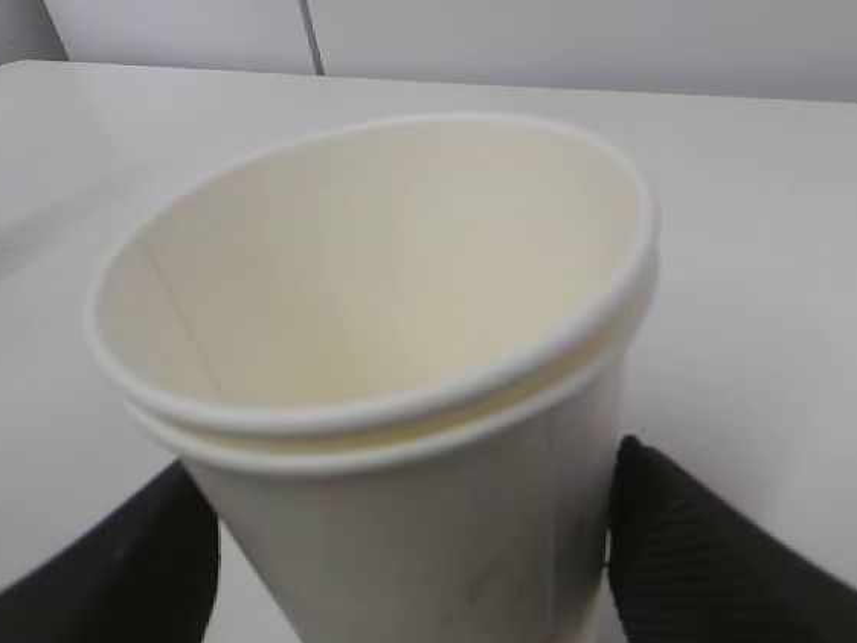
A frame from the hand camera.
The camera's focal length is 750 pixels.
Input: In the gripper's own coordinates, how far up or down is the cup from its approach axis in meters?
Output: up by 0.018
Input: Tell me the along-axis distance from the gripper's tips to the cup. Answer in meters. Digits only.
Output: 0.026
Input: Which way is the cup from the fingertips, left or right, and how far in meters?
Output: left by 0.006
